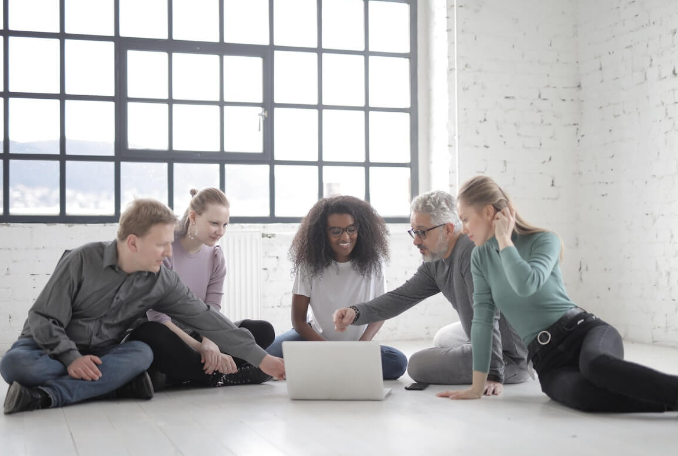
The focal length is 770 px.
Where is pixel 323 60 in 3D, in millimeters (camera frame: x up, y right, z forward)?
(1266, -114, 5820)

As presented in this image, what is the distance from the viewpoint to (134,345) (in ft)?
10.2

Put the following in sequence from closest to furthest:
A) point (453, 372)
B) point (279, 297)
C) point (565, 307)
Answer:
point (565, 307), point (453, 372), point (279, 297)

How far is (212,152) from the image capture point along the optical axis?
5.47 m

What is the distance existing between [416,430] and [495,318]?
74 cm

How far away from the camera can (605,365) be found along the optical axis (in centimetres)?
250

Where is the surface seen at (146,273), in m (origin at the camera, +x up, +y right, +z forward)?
(-0.18, -0.77, 3.08)

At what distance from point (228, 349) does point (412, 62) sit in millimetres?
3499

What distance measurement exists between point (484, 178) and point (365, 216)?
84 cm

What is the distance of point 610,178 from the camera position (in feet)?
18.8

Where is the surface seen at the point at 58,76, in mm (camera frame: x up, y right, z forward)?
(1018, -1892, 5198)

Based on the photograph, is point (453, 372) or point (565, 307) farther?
point (453, 372)

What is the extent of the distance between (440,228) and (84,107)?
3026 millimetres

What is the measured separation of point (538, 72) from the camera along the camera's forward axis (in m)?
5.93

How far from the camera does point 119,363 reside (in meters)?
3.00

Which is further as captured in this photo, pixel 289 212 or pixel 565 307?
pixel 289 212

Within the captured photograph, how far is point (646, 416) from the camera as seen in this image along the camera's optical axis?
2.51 m

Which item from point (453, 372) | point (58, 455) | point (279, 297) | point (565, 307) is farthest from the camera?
point (279, 297)

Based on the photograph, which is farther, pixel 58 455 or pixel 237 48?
pixel 237 48

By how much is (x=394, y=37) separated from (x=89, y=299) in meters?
3.74

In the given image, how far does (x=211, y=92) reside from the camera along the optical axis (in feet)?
18.0

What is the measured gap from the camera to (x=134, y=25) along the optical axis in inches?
210

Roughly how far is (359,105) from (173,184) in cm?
155
